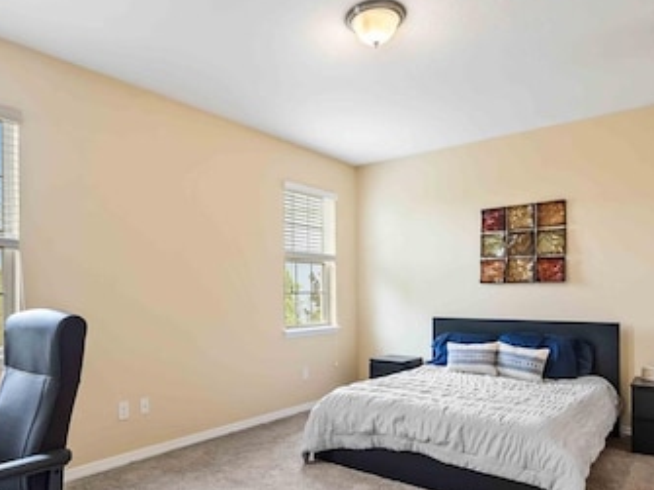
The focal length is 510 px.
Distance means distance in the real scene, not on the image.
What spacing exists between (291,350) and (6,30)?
336 centimetres

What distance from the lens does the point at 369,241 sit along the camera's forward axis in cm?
588

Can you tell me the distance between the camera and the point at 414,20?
9.73ft

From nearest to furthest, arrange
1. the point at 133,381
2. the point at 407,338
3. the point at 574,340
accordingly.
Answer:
the point at 133,381 < the point at 574,340 < the point at 407,338

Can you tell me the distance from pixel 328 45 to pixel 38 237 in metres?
2.12

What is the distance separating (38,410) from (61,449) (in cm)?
15

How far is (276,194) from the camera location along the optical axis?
4.92 m

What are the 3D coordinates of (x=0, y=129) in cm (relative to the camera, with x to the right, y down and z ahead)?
(-195, -67, 301)

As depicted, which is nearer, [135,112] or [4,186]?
[4,186]

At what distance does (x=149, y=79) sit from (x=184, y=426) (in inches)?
101

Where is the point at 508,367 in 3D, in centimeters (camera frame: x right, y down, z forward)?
(146, 102, 422)

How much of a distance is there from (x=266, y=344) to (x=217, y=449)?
1.16 meters

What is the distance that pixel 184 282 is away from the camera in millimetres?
3952

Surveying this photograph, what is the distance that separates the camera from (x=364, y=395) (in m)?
3.38

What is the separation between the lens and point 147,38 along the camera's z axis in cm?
306

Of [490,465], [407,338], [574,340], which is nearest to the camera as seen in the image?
[490,465]

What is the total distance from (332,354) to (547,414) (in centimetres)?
279

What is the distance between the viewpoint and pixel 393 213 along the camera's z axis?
5717 mm

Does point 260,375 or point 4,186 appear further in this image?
point 260,375

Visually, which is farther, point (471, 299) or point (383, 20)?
point (471, 299)

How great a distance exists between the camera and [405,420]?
10.1 ft

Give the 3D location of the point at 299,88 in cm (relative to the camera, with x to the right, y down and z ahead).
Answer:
(-22, -110, 383)

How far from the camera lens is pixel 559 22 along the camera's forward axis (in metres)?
3.04
